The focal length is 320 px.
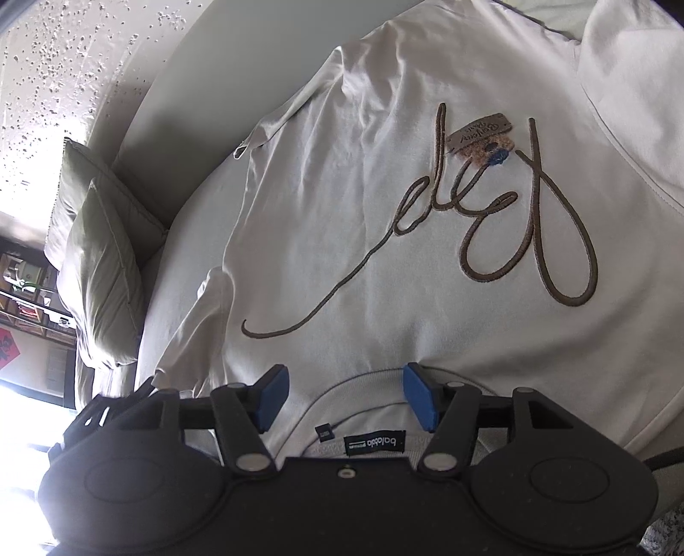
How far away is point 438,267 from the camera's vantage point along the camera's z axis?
168 millimetres

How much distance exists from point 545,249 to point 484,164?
2.90 inches

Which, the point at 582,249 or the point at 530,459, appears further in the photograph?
the point at 582,249

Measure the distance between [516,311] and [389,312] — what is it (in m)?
0.071

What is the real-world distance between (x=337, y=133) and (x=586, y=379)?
0.999 feet

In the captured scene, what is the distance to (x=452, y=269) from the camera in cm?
16.0

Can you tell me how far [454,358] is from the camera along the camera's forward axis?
13.9cm

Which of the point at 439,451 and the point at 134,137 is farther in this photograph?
the point at 134,137

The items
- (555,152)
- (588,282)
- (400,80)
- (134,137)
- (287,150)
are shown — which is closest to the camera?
(588,282)

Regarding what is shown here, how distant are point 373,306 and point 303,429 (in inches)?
3.41

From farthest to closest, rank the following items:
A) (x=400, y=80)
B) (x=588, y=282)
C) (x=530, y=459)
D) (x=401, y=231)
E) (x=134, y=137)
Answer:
(x=134, y=137) > (x=400, y=80) > (x=401, y=231) > (x=588, y=282) > (x=530, y=459)

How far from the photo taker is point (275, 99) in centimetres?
47.5

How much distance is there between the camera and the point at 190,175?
63.9 centimetres

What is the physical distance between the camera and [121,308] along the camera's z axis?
61.5cm

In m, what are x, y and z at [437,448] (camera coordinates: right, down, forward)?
(0.019, 0.033, 0.063)

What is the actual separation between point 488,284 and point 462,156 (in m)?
0.096

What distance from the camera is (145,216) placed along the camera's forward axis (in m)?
0.724

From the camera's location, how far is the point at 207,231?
46.2 cm

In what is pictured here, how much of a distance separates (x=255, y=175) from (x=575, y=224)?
15.42 inches

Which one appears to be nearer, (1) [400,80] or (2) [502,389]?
(2) [502,389]

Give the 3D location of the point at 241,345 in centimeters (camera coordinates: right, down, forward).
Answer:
(-9.7, 4.3, 27.1)

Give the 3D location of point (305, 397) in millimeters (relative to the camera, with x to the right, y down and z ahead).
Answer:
(-28, 62, 192)

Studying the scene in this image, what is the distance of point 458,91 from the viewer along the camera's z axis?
210 mm
